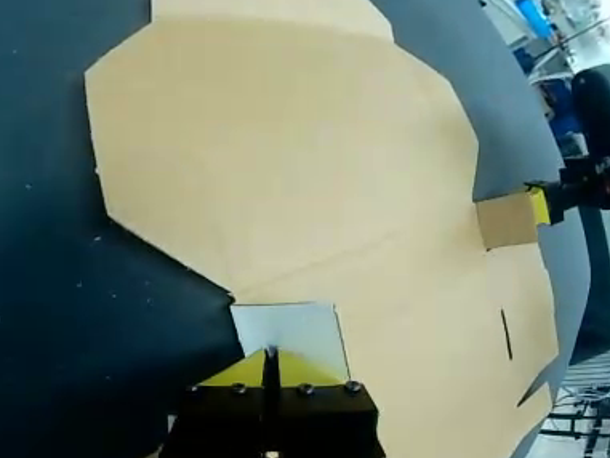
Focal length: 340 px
measured depth of point (143, 76):
12.0 cm
point (325, 260) depth:
14.9 cm
point (176, 4) → point (260, 409) length:
18.2 cm
point (23, 178) z distance from camera:
9.0 cm
nearer item, point (176, 4) vs point (260, 409):
point (260, 409)
point (88, 168) camera distance:
10.5 cm
point (130, 223) depth estimate:
10.4 cm
